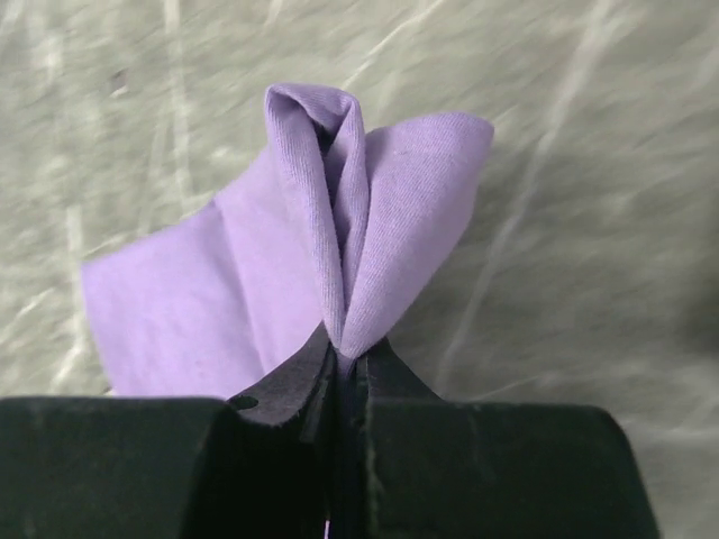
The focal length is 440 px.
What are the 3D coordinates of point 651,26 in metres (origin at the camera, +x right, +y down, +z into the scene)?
(0.107, -0.091, 0.165)

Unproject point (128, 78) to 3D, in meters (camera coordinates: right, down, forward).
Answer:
(-0.143, -0.113, 0.260)

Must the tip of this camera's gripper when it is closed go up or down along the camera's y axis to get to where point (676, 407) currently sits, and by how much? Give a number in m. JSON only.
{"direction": "down", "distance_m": 0.038}

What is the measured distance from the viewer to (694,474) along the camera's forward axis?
17.4cm

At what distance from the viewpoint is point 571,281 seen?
18.4 cm

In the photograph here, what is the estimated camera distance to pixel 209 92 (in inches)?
9.47

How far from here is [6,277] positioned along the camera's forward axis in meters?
0.321

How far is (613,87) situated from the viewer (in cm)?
17.2

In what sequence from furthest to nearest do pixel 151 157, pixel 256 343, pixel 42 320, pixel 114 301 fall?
pixel 42 320, pixel 114 301, pixel 151 157, pixel 256 343

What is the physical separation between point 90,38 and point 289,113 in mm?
233

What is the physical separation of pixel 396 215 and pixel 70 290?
0.282m

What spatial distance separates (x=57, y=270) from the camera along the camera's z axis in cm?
30.0

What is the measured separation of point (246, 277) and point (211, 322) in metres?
0.036

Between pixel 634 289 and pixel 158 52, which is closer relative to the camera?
pixel 634 289

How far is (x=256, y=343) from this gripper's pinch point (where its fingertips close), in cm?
10.6

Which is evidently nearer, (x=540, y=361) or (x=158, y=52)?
(x=540, y=361)

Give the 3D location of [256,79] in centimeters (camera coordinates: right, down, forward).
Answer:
(-5.8, -9.8, 22.9)

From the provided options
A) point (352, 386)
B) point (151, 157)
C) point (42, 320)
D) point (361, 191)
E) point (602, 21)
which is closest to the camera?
point (352, 386)

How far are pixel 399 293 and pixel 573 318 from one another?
111 millimetres

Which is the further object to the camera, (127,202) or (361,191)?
(127,202)

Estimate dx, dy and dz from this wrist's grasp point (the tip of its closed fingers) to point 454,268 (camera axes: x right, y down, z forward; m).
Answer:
(0.045, -0.018, 0.052)

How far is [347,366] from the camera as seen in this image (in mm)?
104

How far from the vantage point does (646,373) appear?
0.581 feet

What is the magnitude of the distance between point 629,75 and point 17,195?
37.6 centimetres

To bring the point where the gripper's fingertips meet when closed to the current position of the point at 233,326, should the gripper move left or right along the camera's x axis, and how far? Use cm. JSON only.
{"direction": "left", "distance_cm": 6.9}

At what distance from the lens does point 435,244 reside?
112 mm

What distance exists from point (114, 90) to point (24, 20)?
9.2cm
